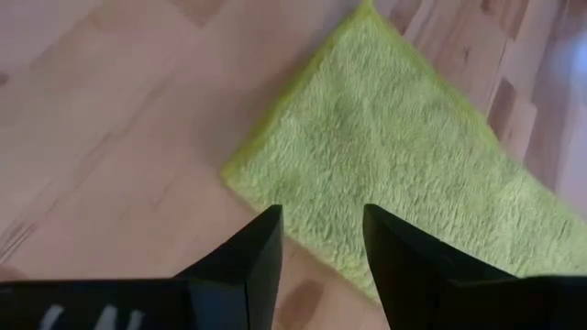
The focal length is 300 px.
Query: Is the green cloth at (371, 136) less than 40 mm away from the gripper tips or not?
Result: Nope.
